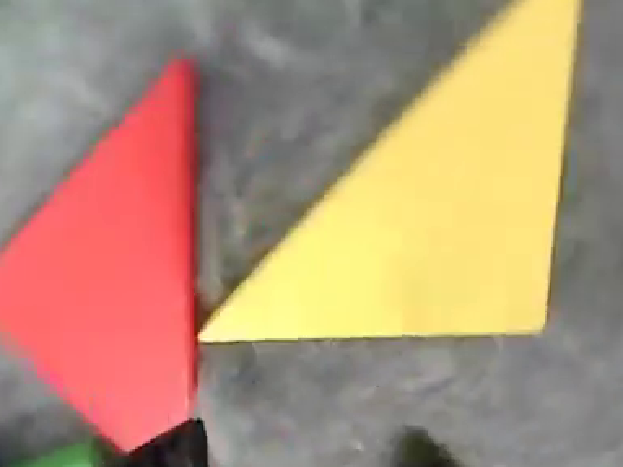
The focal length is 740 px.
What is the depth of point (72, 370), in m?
0.162
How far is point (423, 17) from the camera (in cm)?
13.4
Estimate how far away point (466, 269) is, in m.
0.145
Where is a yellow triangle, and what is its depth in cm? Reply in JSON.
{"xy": [428, 241], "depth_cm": 14.4}
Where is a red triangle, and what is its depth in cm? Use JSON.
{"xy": [88, 292], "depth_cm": 15.5}
